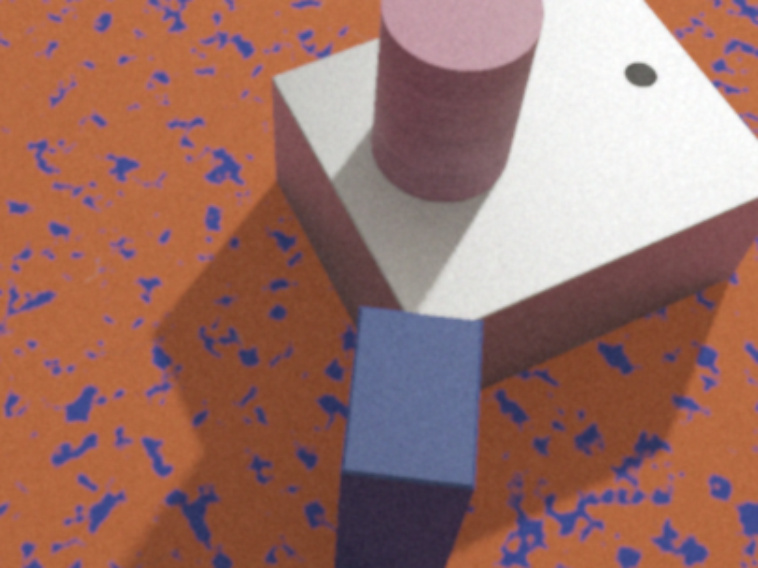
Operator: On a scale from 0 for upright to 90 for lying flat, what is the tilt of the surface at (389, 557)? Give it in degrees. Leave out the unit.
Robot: 0
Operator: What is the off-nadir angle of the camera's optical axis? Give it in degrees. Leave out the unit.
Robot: 28
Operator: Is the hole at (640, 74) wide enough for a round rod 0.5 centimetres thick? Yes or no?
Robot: Yes.
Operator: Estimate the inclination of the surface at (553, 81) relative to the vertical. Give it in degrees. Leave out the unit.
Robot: 90
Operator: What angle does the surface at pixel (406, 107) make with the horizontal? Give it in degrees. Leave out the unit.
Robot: 90
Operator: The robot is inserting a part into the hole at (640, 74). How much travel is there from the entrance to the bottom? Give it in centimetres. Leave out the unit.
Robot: 0.9
